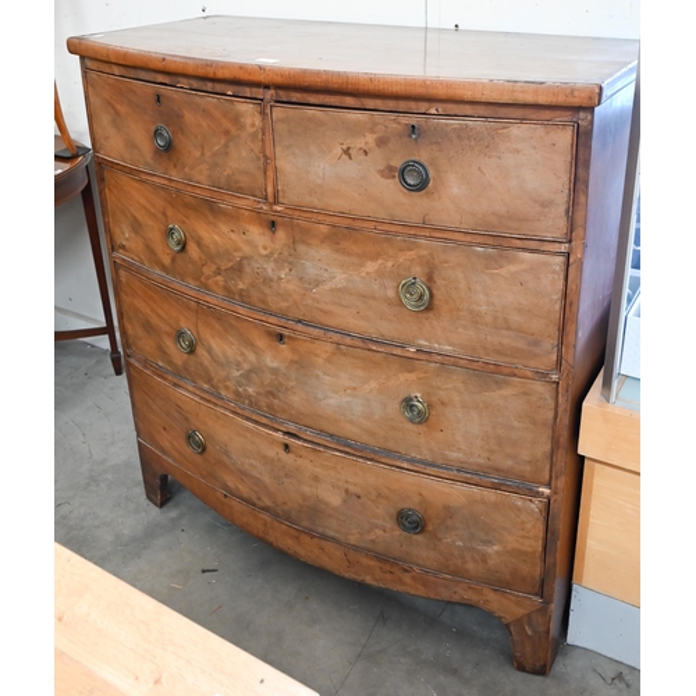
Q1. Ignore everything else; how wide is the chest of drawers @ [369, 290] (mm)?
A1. 934mm.

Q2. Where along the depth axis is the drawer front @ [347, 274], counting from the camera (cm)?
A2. 212.5cm.

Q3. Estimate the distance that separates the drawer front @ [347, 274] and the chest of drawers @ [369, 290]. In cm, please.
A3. 4.8cm.

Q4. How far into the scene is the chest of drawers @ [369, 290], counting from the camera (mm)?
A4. 2114mm.

